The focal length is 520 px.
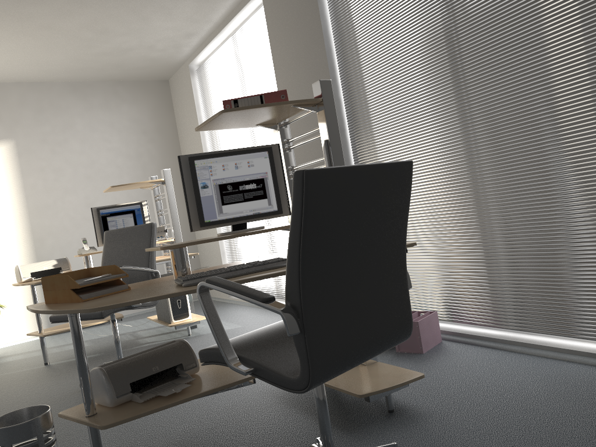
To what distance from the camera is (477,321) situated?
3.11 meters

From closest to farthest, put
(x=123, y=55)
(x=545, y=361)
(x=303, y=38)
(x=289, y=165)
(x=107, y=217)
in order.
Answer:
1. (x=545, y=361)
2. (x=289, y=165)
3. (x=303, y=38)
4. (x=107, y=217)
5. (x=123, y=55)

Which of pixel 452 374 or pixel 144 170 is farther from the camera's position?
pixel 144 170

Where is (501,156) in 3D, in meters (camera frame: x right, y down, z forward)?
(1.10, -0.36, 2.79)

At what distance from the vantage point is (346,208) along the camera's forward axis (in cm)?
141

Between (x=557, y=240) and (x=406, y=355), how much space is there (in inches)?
41.9

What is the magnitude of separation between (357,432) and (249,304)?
12.1 feet

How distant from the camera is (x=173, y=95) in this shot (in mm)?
6905

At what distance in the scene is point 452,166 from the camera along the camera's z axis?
309 cm

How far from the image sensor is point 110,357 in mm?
4357

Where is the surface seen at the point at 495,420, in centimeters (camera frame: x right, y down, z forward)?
(78, 78, 204)

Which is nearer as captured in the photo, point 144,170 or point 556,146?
point 556,146

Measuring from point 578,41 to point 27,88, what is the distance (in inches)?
231

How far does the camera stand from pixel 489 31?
2734 mm

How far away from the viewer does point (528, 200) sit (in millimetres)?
2694

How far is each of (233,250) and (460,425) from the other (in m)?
4.33

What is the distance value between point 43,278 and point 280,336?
115cm

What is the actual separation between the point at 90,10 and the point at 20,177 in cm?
243

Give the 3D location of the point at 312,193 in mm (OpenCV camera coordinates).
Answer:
(38, -76, 1307)

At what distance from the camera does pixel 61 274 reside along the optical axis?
7.52ft

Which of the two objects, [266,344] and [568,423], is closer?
[266,344]

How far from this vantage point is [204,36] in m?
5.61

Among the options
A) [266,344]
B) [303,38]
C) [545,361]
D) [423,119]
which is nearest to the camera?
[266,344]
